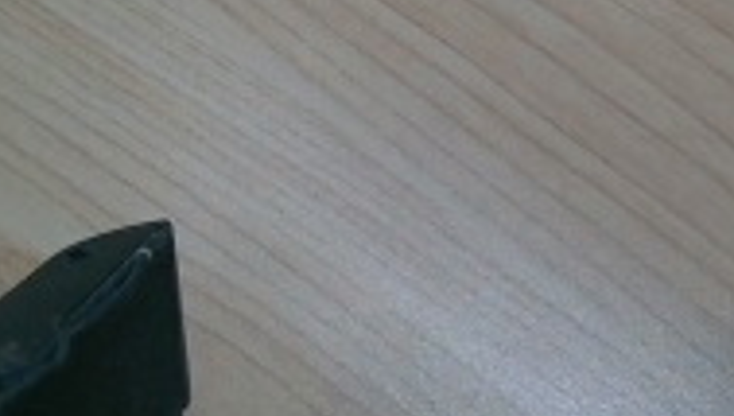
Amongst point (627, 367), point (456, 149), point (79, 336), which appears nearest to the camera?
point (79, 336)

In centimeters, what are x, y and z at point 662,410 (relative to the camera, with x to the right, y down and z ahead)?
(4.1, 2.8, 11.2)

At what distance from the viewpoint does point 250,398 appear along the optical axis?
0.395 ft

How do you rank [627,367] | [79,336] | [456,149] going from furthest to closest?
[456,149], [627,367], [79,336]

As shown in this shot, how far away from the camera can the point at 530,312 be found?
0.122 m

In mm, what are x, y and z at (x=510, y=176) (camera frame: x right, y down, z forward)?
(23, -5, 134)

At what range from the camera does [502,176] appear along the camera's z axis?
0.439 ft

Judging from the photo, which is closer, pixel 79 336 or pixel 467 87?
pixel 79 336

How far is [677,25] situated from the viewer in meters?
0.146

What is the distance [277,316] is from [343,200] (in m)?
0.021

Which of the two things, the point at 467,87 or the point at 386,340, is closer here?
the point at 386,340

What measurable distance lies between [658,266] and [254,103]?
7.2cm

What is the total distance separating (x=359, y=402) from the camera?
11.8 cm

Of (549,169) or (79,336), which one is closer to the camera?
(79,336)

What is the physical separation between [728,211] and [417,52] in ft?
0.194

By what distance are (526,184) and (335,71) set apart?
3.9cm

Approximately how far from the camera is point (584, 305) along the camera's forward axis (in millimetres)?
121

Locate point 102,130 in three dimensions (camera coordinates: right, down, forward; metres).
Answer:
(-0.043, -0.013, 0.147)

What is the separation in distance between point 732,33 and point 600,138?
0.112 feet

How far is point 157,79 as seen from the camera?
15.1 cm

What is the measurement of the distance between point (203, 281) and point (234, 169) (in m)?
0.020

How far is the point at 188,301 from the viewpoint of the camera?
12.9 centimetres

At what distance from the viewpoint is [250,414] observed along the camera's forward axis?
0.119 meters
